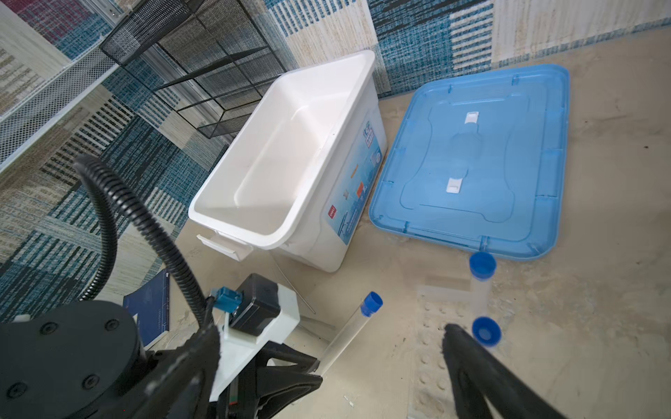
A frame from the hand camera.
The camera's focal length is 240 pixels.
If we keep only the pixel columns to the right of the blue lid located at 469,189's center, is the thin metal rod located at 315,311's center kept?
No
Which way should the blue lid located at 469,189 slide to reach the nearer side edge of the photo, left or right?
Right
